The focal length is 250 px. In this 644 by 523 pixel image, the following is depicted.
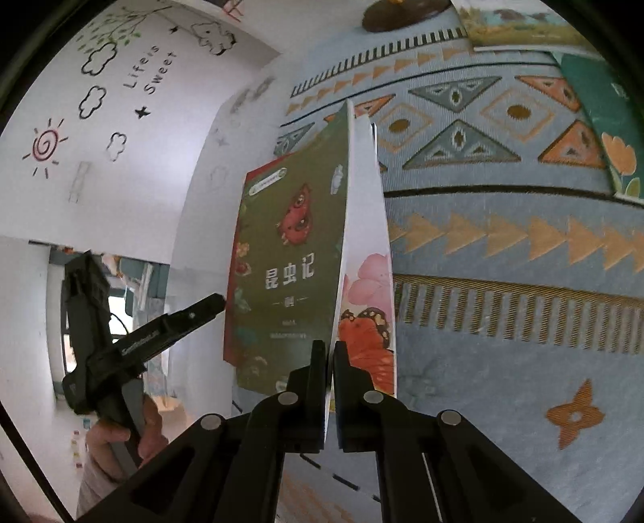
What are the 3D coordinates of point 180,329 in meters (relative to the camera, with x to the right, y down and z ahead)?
(-0.116, 0.036, 0.174)

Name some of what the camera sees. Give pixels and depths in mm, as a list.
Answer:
- patterned mat (503,225): 114 mm

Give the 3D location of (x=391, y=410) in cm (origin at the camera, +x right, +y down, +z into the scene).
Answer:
(2.1, 4.0, 7.0)

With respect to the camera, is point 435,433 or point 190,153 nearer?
point 435,433

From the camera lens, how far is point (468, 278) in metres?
0.126

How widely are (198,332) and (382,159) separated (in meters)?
0.357

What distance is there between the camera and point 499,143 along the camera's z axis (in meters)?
0.113

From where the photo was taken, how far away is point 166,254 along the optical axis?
1265 mm

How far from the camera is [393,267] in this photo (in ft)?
0.523

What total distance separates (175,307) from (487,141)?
58.4 cm

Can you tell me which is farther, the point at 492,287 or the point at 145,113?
the point at 145,113

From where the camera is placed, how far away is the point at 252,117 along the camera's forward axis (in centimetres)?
36.0

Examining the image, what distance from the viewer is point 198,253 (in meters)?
0.403

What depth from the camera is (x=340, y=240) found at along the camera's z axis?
0.133 m

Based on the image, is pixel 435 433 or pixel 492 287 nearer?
pixel 435 433

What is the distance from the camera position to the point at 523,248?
10.5 cm

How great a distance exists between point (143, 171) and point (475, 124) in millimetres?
1560

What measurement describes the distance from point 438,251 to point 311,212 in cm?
8.5
